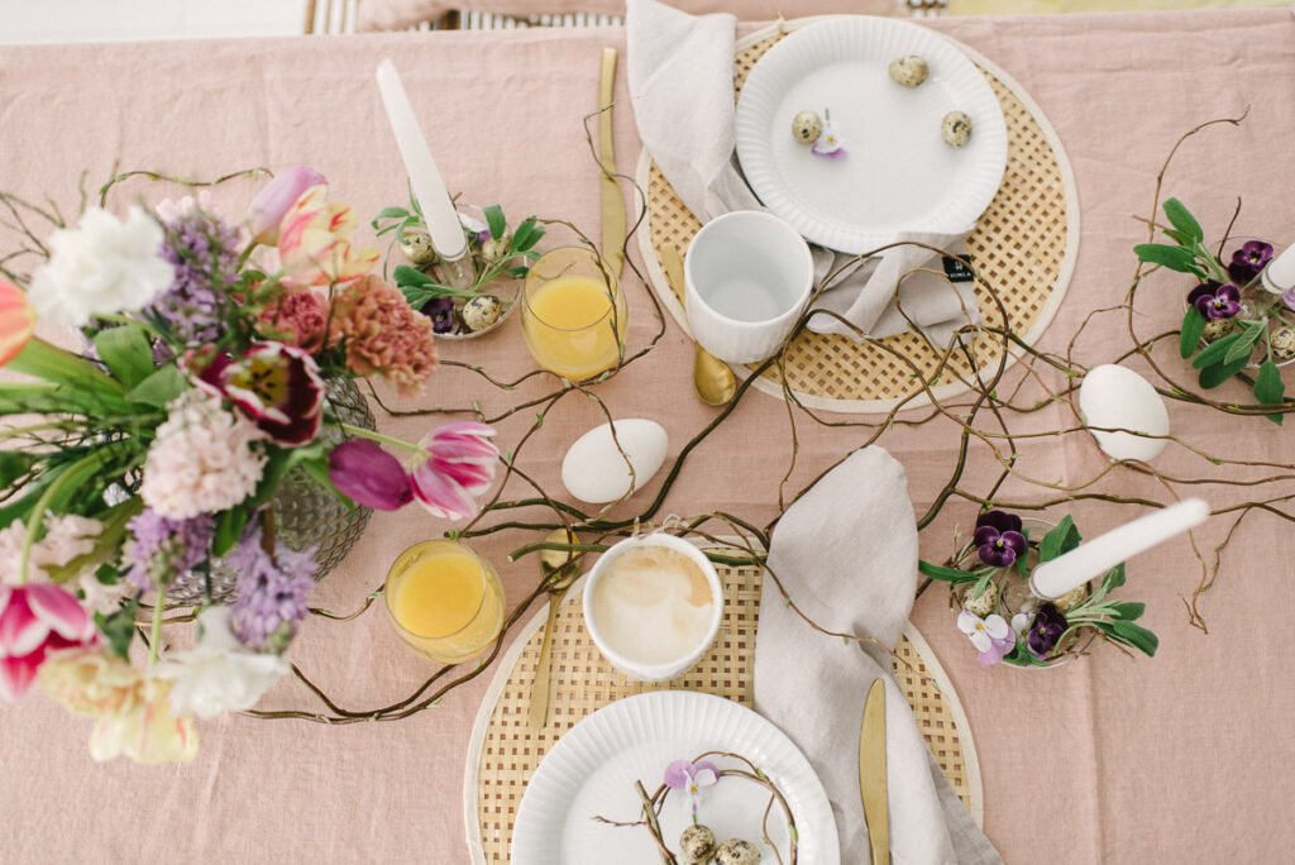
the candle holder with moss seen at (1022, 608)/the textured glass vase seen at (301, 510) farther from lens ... candle holder with moss
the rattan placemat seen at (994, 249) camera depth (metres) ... 0.947
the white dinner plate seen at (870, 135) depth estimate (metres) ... 0.970
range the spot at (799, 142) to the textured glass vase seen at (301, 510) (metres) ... 0.524
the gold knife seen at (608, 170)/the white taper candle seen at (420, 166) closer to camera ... white taper candle
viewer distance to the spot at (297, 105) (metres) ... 0.994
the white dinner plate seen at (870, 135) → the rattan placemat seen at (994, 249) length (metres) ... 0.146
